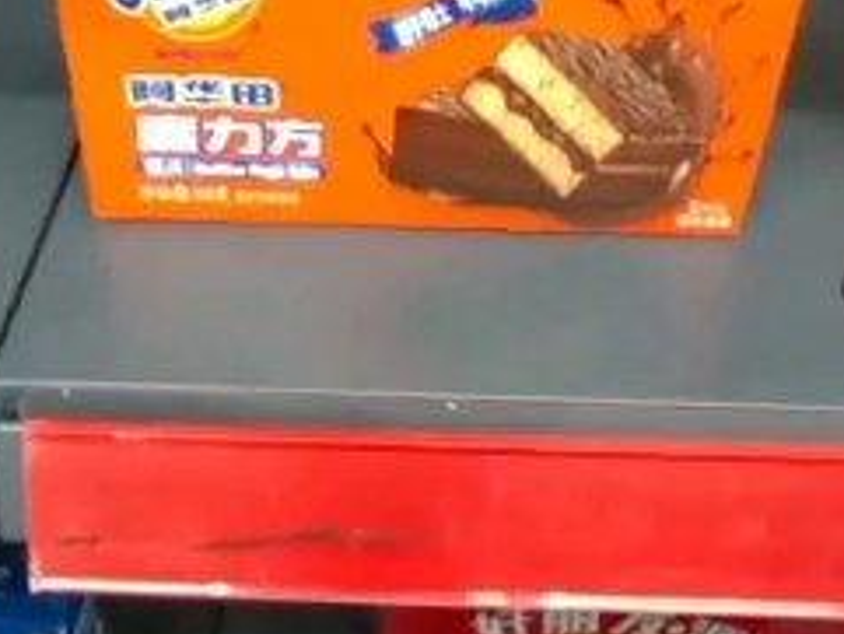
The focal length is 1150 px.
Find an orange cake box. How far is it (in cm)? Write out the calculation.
Location: (429, 15)
Edge pixels: (58, 10), (797, 22)
Apparent size = √((797 - 58)² + (22 - 10)²) = 739 px
True size ≈ 16.6 cm
Depth = focal length × true size / apparent size = 1150 × 16.6 / 739 = 25.8 cm
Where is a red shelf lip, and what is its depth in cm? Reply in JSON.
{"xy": [180, 513], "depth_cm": 25.1}
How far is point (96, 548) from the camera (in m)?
0.252
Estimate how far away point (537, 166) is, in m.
0.282
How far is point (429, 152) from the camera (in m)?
0.280
